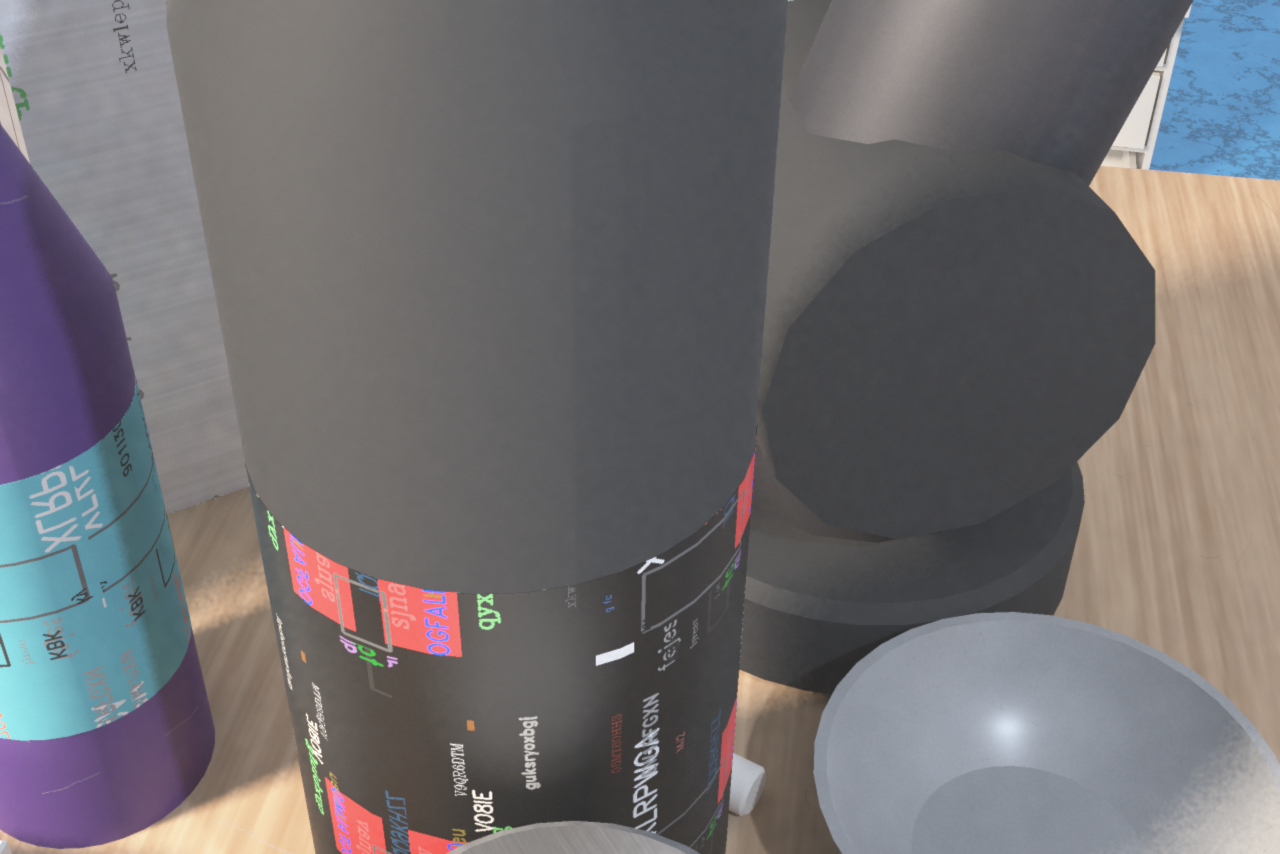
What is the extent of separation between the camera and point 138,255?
0.435 m

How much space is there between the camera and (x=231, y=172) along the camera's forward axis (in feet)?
0.695

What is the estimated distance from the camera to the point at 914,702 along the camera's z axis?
40.7cm

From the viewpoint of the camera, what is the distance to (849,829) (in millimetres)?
372

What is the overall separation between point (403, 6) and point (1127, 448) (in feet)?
1.258

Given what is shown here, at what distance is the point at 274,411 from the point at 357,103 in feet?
0.193

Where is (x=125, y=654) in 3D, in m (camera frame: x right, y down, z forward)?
(-0.118, 0.052, 0.364)

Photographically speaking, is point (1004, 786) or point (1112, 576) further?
point (1112, 576)

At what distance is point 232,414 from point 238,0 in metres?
0.293

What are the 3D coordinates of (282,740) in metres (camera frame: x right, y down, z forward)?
(-0.094, 0.082, 0.418)

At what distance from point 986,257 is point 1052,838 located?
0.145 m

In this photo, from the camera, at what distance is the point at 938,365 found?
1.229 ft

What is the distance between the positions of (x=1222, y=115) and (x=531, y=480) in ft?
7.409

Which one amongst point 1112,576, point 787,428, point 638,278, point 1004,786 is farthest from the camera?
point 1112,576

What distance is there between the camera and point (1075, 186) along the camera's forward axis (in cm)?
36.5

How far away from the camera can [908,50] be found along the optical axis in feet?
1.180

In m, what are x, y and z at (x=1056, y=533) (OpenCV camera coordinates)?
(0.114, 0.029, 0.434)

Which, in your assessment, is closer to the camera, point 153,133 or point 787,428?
point 787,428

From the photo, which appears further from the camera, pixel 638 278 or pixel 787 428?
pixel 787 428

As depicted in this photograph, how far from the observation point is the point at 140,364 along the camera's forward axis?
454mm

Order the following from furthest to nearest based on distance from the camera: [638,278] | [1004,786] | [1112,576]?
[1112,576] > [1004,786] > [638,278]

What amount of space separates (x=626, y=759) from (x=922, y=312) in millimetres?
140

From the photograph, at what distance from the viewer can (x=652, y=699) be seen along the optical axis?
0.880 ft
